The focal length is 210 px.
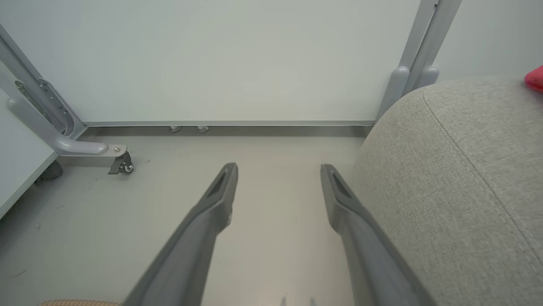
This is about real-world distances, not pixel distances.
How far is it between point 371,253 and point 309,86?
51.1 centimetres

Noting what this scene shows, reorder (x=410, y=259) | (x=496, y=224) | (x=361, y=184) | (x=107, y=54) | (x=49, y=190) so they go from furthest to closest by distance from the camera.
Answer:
(x=49, y=190) > (x=107, y=54) > (x=361, y=184) > (x=410, y=259) > (x=496, y=224)

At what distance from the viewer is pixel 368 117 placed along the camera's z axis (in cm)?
58.5

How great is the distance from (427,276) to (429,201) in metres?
0.06

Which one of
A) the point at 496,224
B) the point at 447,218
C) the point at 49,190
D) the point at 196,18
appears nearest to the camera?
the point at 496,224

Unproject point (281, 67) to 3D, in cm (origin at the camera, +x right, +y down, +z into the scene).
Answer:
(2.5, -20.3, 49.8)

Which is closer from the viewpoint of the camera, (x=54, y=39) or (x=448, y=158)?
(x=448, y=158)

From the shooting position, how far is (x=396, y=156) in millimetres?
236

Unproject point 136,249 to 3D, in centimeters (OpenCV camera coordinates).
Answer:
(-30.0, 21.7, 45.8)

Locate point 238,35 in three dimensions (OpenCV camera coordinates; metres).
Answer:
(-0.070, -0.256, 0.452)

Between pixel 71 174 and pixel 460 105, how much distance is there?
92.1cm

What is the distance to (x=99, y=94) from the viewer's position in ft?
1.92

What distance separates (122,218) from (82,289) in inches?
6.24

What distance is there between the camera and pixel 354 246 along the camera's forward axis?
0.224 feet

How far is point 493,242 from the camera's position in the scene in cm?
13.4

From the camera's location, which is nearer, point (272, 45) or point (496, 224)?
point (496, 224)

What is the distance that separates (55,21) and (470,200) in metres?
0.79

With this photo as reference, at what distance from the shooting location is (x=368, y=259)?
62 mm

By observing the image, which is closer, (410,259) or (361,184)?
(410,259)

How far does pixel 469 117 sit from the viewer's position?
19.2cm

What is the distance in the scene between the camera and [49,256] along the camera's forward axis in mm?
455

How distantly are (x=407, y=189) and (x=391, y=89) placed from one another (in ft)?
1.27

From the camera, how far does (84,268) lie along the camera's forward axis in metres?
0.43
